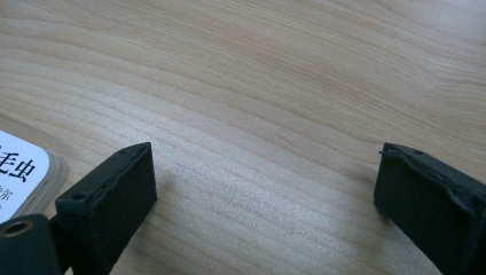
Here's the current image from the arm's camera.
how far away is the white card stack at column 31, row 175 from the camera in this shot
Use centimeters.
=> roughly 9.1 centimetres
